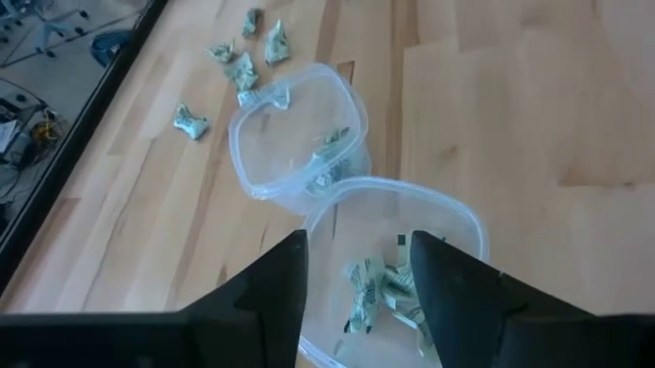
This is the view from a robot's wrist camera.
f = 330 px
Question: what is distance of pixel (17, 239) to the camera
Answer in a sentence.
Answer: The z-distance from the camera to pixel (17, 239) is 352 millimetres.

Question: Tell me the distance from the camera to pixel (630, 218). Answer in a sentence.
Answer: Pixel (630, 218) has a depth from the camera of 161 millimetres.

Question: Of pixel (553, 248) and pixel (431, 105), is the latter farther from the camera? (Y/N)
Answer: Y.

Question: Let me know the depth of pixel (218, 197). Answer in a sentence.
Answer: The camera depth at pixel (218, 197) is 280 millimetres.

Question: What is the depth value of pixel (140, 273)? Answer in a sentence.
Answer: The camera depth at pixel (140, 273) is 272 millimetres.

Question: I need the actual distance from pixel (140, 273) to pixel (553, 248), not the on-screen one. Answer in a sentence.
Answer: The distance of pixel (140, 273) from pixel (553, 248) is about 293 millimetres.

